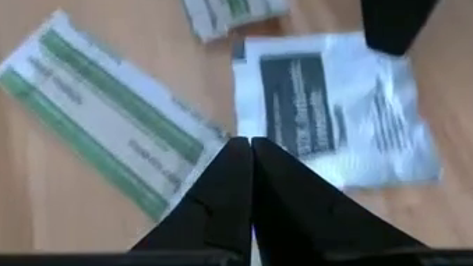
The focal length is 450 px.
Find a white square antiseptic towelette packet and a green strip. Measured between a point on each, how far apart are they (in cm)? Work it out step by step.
White square antiseptic towelette packet: pixel (325, 92), depth ~ 14.1 cm
Green strip: pixel (145, 116), depth ~ 15.0 cm
Difference across the image ~ 5.8 cm
Depth difference = 15.0 - 14.1 = 0.9 cm
Total distance = sqrt(difference across the image**2 + depth difference**2) = sqrt(5.8**2 + 0.9**2) = 5.9 cm
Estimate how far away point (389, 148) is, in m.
0.130
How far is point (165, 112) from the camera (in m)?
0.150
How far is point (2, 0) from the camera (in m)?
0.187
